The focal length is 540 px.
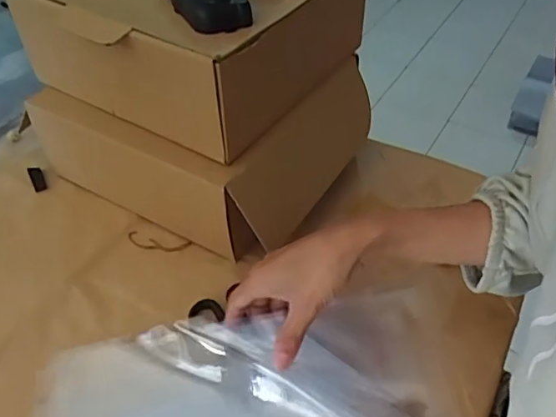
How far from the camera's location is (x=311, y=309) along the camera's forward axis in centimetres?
38.8

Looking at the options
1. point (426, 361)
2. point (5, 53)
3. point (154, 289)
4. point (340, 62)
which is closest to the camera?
point (426, 361)

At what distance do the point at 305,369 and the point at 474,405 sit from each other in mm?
136

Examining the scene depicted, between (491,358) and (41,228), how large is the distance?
451 mm

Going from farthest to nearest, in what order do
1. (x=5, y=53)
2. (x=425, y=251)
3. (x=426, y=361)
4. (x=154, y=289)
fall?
(x=5, y=53) > (x=154, y=289) > (x=426, y=361) > (x=425, y=251)

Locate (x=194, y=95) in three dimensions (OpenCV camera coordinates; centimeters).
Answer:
(-6.8, -9.2, 43.8)

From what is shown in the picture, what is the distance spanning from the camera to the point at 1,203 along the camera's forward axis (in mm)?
600

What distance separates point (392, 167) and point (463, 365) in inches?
9.13

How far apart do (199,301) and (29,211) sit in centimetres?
23.2

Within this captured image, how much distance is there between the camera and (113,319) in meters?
0.49

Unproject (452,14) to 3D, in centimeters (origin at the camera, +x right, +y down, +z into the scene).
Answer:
(72.7, -80.6, 221.3)

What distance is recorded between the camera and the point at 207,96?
43.4cm

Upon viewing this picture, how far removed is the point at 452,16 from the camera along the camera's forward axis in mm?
2212

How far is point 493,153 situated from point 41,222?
64.69 inches

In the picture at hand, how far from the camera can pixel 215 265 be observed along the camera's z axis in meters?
0.53

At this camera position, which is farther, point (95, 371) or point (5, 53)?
point (5, 53)

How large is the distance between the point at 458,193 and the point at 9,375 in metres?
0.47

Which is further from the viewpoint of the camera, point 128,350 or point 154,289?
point 154,289

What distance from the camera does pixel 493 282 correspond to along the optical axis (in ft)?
1.37

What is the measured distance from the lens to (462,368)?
443 mm

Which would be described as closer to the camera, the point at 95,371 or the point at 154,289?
the point at 95,371

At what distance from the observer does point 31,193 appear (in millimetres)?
603

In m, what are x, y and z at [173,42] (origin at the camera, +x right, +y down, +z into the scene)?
(-0.081, -0.129, 0.417)
